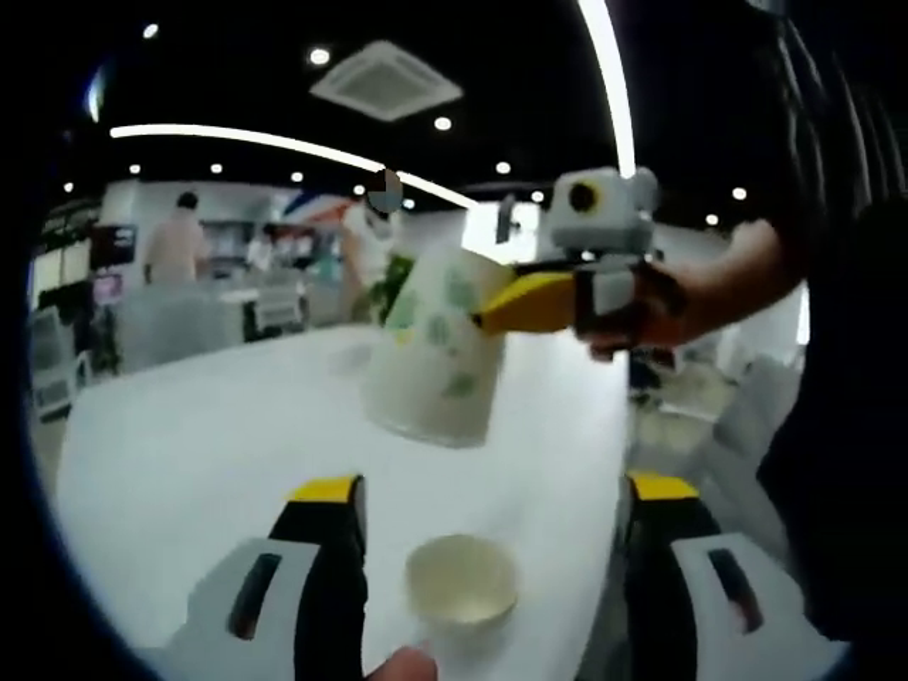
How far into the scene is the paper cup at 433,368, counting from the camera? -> Roughly 12.4 centimeters.
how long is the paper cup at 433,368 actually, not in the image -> Approximately 8.4 centimeters.
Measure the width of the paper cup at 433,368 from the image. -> My estimate is 5.6 centimeters.
